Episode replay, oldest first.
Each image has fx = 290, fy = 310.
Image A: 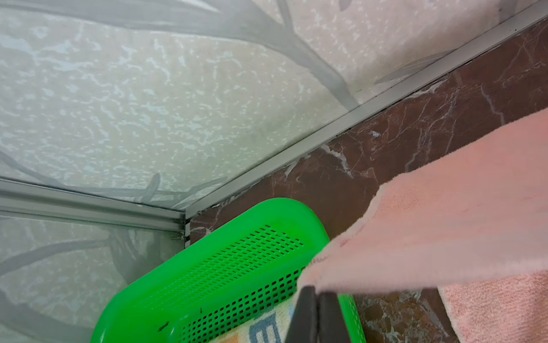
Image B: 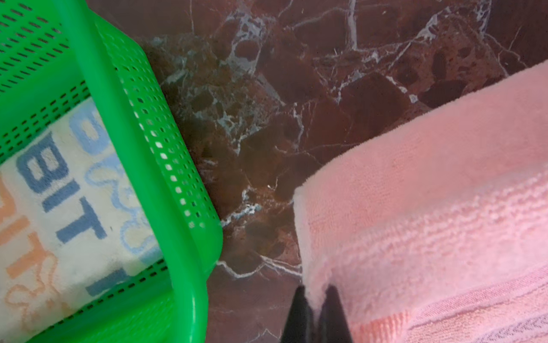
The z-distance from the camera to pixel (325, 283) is 0.093 meters.
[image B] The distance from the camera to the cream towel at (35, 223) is 0.280 meters.
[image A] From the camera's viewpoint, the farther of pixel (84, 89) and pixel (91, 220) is pixel (91, 220).
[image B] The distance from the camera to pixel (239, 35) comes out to 0.229 meters.
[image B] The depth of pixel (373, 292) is 0.091 meters.
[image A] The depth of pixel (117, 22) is 0.256 meters.
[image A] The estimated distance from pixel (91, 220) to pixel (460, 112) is 0.518 meters.
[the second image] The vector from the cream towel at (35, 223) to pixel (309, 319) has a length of 0.283 meters.
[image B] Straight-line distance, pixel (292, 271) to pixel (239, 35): 0.180 meters.
